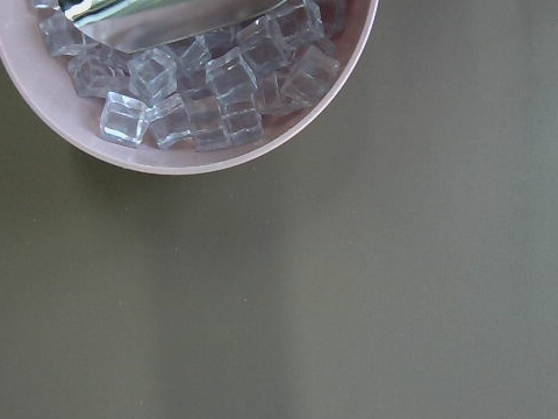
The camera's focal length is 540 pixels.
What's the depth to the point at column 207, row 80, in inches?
11.7 inches
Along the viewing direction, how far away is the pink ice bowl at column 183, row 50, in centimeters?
29.1 centimeters
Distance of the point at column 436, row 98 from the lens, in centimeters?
33.8 centimeters
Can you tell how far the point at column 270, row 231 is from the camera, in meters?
0.353 meters
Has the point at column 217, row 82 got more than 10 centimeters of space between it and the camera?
yes
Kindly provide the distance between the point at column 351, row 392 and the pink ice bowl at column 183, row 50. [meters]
0.237 meters
